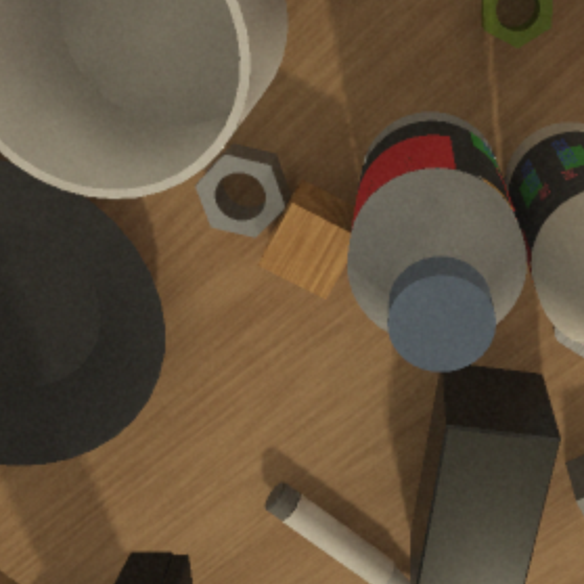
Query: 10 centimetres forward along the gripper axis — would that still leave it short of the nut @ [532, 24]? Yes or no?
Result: Yes.
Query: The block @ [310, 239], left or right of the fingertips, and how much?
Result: It's 4.3 centimetres left.
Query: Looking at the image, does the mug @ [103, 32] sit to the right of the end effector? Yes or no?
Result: No.
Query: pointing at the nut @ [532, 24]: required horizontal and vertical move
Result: You'd go 4.2 centimetres right and 3.1 centimetres up.
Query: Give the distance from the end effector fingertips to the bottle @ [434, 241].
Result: It measures 14.5 centimetres.
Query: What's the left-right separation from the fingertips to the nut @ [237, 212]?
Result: I'd say 7.6 centimetres left.
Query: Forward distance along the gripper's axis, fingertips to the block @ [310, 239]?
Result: Still 22.3 centimetres.
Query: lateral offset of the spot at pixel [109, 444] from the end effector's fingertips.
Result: Probably 14.7 centimetres left.
